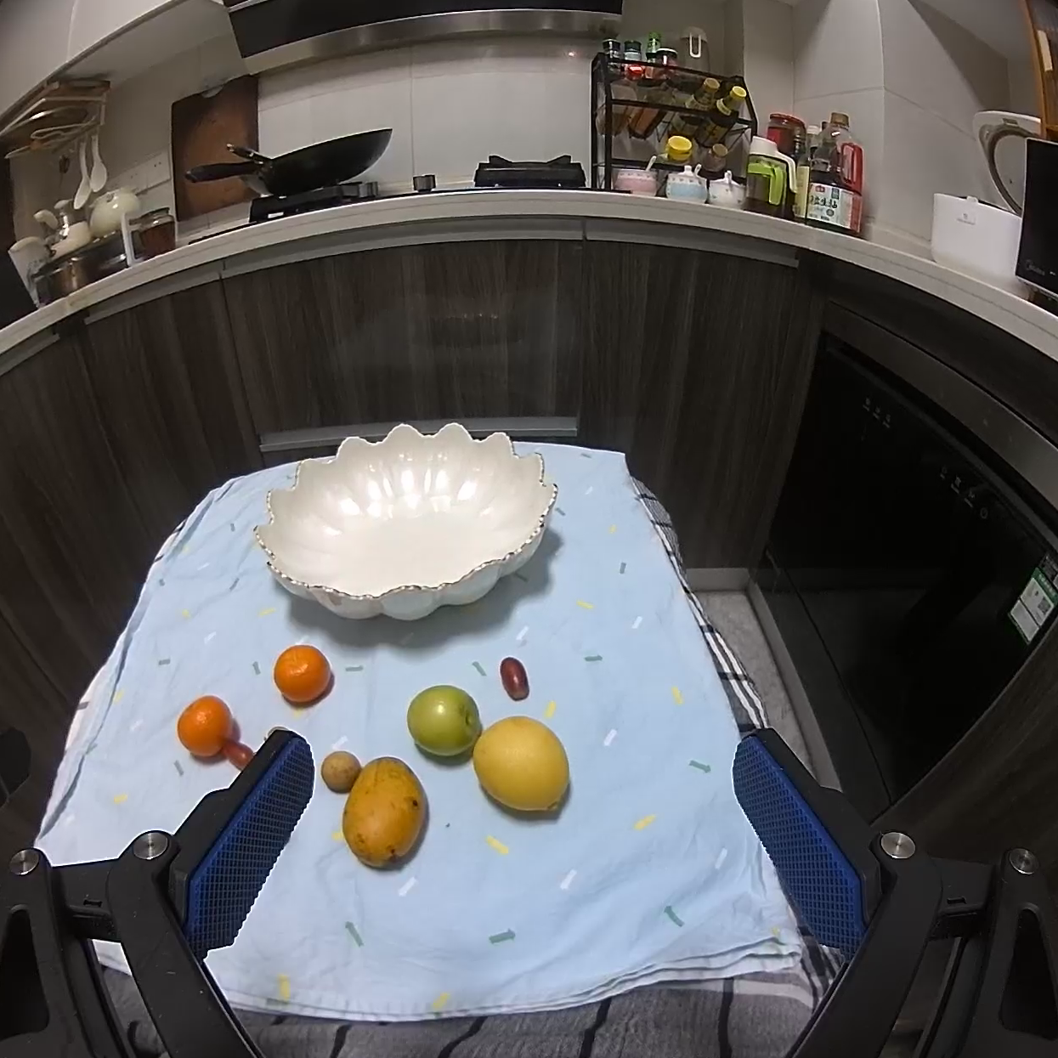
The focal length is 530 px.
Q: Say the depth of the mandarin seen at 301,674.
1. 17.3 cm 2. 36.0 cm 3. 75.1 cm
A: 2
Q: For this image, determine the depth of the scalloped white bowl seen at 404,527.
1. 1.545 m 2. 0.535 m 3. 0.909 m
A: 2
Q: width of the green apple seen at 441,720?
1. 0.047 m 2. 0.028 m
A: 1
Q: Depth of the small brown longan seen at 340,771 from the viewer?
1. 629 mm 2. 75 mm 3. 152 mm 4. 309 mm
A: 4
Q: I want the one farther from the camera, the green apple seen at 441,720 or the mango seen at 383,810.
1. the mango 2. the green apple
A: 2
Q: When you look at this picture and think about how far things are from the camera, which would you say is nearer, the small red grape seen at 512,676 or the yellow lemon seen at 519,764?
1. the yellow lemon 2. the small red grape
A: 1
